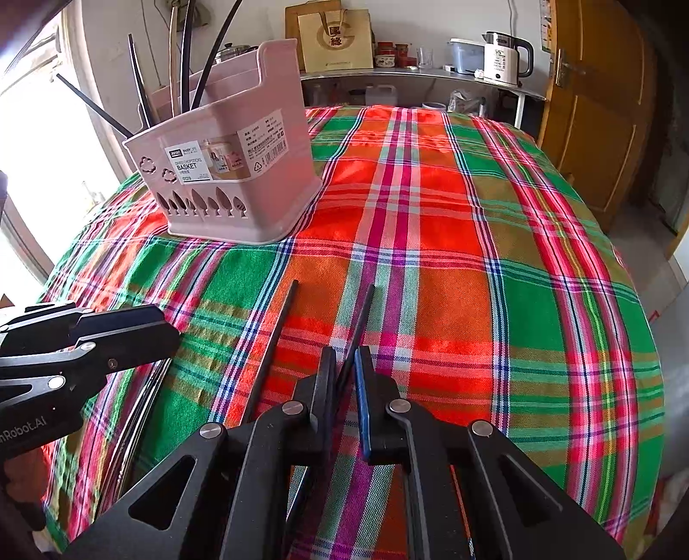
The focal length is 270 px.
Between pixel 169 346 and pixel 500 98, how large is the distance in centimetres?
156.7

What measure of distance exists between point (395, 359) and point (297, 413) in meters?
0.062

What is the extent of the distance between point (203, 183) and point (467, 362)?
0.200 meters

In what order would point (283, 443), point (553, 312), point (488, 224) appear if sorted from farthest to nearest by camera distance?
1. point (488, 224)
2. point (553, 312)
3. point (283, 443)

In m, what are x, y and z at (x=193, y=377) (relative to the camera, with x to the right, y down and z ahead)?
(-0.085, 0.050, 0.128)

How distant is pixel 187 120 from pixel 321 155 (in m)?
0.177

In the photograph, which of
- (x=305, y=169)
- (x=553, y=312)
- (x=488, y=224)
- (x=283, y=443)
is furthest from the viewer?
(x=305, y=169)

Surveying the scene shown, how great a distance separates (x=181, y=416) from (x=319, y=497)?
0.281 ft

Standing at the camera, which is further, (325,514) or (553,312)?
(553,312)

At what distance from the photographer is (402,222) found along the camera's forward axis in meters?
0.182

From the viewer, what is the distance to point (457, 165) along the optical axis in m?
0.236

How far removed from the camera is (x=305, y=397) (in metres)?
0.089

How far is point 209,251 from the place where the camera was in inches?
7.50

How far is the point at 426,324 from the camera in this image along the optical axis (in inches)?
5.19

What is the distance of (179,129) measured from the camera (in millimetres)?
123

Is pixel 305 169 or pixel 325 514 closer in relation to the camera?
pixel 325 514

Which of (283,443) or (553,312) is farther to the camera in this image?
(553,312)

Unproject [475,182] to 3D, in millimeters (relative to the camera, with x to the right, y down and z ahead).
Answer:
(125, -100, 211)

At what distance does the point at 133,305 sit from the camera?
16.9 centimetres

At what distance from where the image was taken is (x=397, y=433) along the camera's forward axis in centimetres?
7.1

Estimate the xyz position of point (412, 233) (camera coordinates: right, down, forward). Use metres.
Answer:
(0.048, -0.038, 0.173)

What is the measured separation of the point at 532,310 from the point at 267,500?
6.17 inches

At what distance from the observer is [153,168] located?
0.159 m
